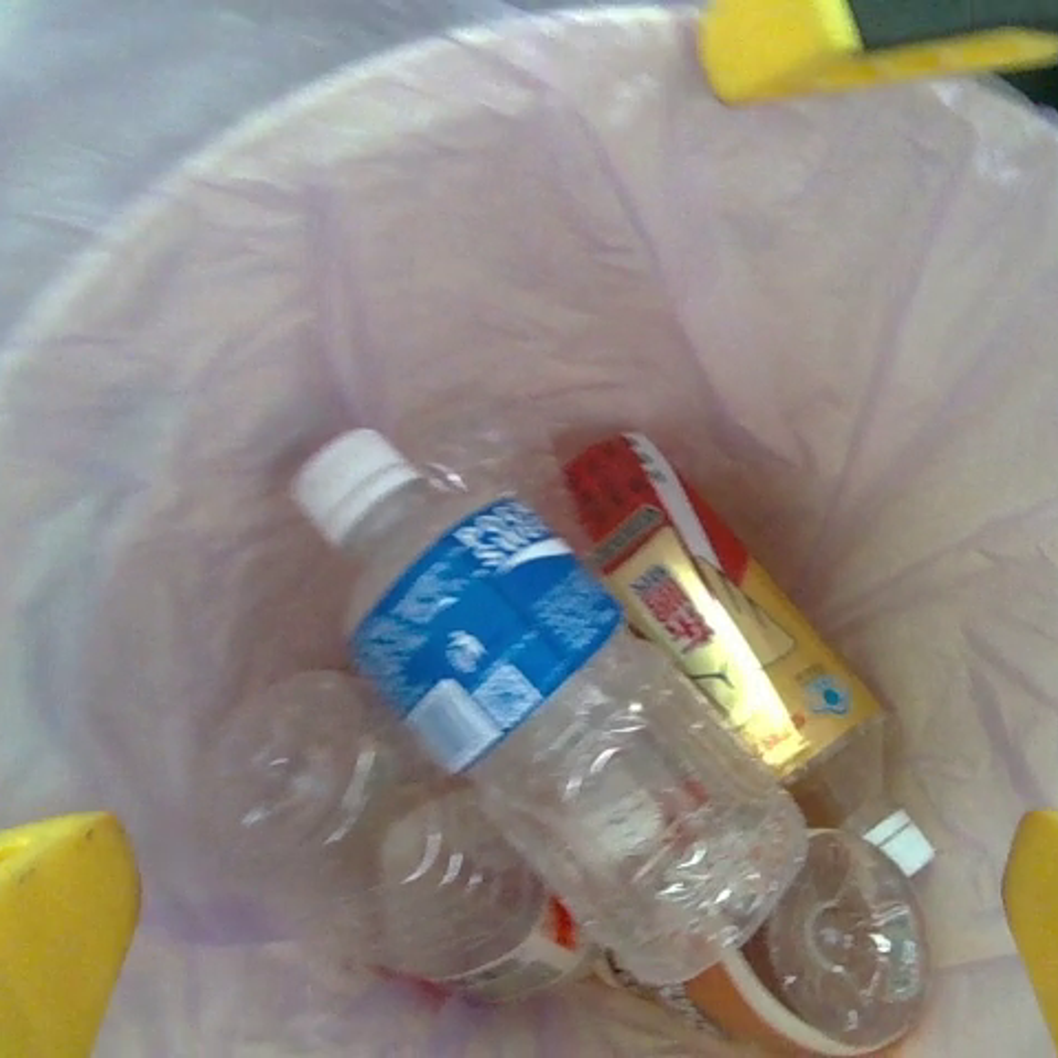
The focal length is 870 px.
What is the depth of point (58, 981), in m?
0.080
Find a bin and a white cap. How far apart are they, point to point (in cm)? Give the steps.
Bin: at (951, 358), depth ≈ 21.8 cm
White cap: at (358, 468), depth ≈ 22.7 cm
Difference in the image plane ≈ 15.4 cm
Depth difference = 22.7 − 21.8 = 0.9 cm
Straight-line distance = √(difference in the image plane² + depth difference²) = √(15.4² + 0.9²) = 15.4 cm
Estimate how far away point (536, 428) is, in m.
0.297
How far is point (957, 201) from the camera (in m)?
0.183
